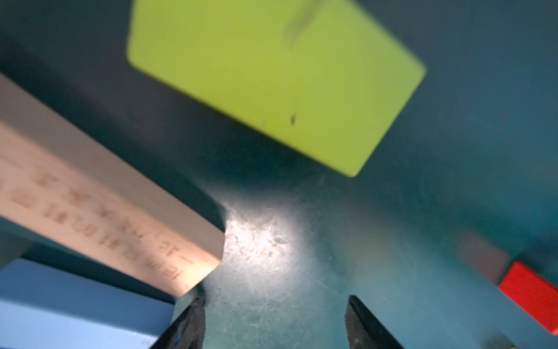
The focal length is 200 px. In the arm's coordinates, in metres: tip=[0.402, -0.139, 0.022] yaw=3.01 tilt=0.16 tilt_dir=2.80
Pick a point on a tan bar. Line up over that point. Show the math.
Tan bar: pixel (105, 211)
Spot straight below the gripper: (276, 282)
Error right in the image ≈ -0.052 m
Error up in the image ≈ 0.055 m
Image right, in the arm's axes = (cos(yaw), sin(yaw)) = (cos(3.01), sin(3.01)) = (-0.991, 0.131)
Image up, in the arm's axes = (-sin(yaw), cos(yaw)) = (-0.131, -0.991)
Move = error right × image right + error up × image up = -0.052 × (-0.991, 0.131) + 0.055 × (-0.131, -0.991) = (0.044, -0.061) m
Goal = tip + move = (0.402, -0.139) + (0.044, -0.061) = (0.446, -0.200) m
Length of the move = √(0.044² + (-0.061)²) = 0.075 m
Lined up already (within 0.02 m)? 0.075 ≥ 0.02, so no
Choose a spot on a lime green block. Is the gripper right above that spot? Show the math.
Lime green block: pixel (272, 82)
Spot straight below the gripper: (276, 282)
Error right in the image ≈ 0.000 m
Error up in the image ≈ 0.086 m
Image right, in the arm's axes = (cos(yaw), sin(yaw)) = (cos(3.01), sin(3.01)) = (-0.991, 0.131)
Image up, in the arm's axes = (-sin(yaw), cos(yaw)) = (-0.131, -0.991)
Move = error right × image right + error up × image up = 0.000 × (-0.991, 0.131) + 0.086 × (-0.131, -0.991) = (-0.011, -0.085) m
Goal = tip + move = (0.402, -0.139) + (-0.011, -0.085) = (0.391, -0.224) m
Length of the move = √((-0.011)² + (-0.085)²) = 0.086 m
Lined up (within 0.02 m)? 0.086 ≥ 0.02, so no
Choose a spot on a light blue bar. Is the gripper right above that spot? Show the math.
Light blue bar: pixel (60, 301)
Spot straight below the gripper: (276, 282)
Error right in the image ≈ -0.086 m
Error up in the image ≈ 0.015 m, after correcting for the viewing angle (in raw pixels, the point is below the landing spot)
Image right, in the arm's axes = (cos(yaw), sin(yaw)) = (cos(3.01), sin(3.01)) = (-0.991, 0.131)
Image up, in the arm's axes = (-sin(yaw), cos(yaw)) = (-0.131, -0.991)
Move = error right × image right + error up × image up = -0.086 × (-0.991, 0.131) + 0.015 × (-0.131, -0.991) = (0.083, -0.026) m
Goal = tip + move = (0.402, -0.139) + (0.083, -0.026) = (0.485, -0.165) m
Length of the move = √(0.083² + (-0.026)²) = 0.087 m
Lined up (within 0.02 m)? 0.087 ≥ 0.02, so no
